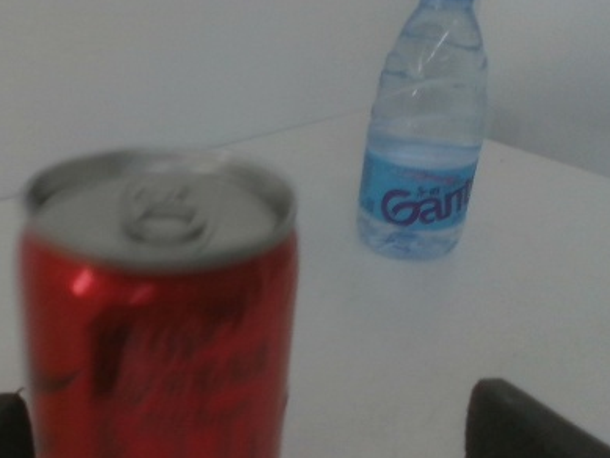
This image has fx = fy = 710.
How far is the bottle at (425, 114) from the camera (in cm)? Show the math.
Physical span ≈ 6.2 cm
Edge pixels: (374, 105), (485, 125)
Span in the image = sqrt((485 - 374)^2 + (125 - 105)^2) = 113 px
Depth = focal length * physical span / span in the image = 710 * 6.2 / 113 = 39.0 cm
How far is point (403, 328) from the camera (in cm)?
36.8
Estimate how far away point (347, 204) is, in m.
0.50
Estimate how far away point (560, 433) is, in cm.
9.5
